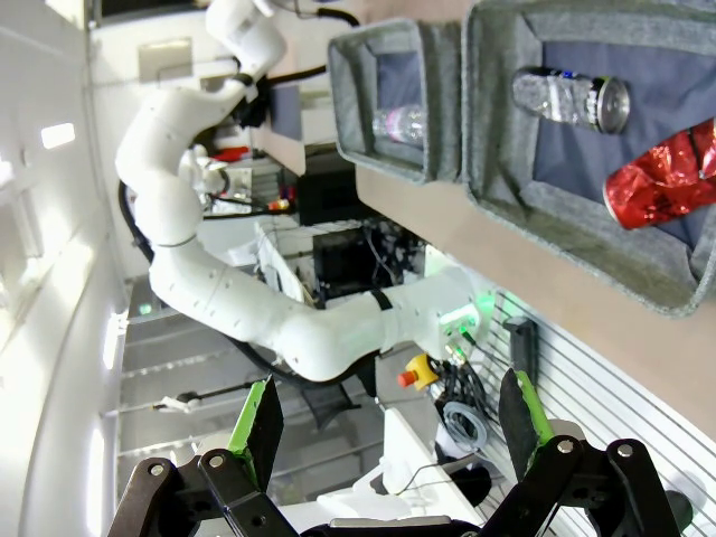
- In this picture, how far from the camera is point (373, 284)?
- It's about 317 cm away.
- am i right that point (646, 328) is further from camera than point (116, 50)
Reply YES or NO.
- NO.
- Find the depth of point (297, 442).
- Maybe 315 cm.
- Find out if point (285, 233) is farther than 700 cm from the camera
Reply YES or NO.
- NO.
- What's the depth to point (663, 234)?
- That's 28 cm.
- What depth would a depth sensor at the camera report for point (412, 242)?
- About 256 cm.
